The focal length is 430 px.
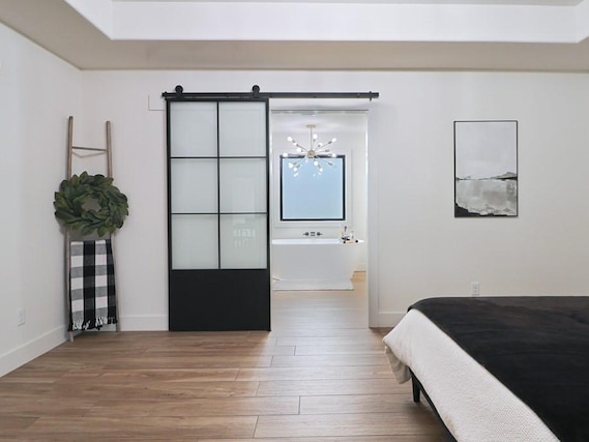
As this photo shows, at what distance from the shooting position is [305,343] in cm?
357

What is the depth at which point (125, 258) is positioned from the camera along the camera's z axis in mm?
4061

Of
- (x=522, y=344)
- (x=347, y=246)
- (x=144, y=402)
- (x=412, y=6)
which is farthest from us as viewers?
(x=347, y=246)

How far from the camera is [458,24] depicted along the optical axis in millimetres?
3354

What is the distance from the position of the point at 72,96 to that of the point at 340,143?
15.2ft

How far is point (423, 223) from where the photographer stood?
13.3ft

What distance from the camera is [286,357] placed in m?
3.24

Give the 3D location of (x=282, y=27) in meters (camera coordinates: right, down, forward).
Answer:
(-0.09, -1.50, 3.35)

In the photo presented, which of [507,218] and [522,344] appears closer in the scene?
[522,344]

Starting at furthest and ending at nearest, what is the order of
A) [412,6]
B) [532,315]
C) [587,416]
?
1. [412,6]
2. [532,315]
3. [587,416]

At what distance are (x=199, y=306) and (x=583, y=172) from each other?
12.6ft

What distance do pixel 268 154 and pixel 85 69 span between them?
1848 mm

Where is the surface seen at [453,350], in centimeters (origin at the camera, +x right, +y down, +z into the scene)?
(66, 53, 176)

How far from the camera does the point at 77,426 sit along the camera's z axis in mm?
2269

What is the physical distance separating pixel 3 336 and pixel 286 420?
211 centimetres

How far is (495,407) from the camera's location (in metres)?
1.35

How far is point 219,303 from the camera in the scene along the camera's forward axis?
4011 mm

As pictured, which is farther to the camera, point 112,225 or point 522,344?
point 112,225

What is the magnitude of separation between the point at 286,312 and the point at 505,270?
2.24 m

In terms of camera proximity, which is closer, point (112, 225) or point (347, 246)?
point (112, 225)

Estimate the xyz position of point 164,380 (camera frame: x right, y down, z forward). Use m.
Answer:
(-0.86, 1.05, 2.86)

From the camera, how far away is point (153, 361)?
322cm

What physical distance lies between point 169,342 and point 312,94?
8.27 ft
